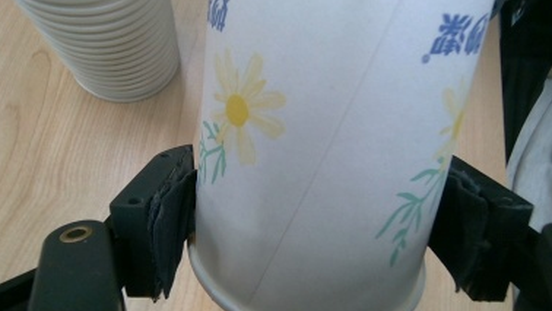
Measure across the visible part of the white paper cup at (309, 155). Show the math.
True size ≈ 5.5 cm
Opposite edges: (199, 147), (447, 166)
Size in pixels = √((447 - 199)² + (166 - 147)²) = 249 px
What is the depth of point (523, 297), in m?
0.071
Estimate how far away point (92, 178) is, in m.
0.195
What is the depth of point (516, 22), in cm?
34.1
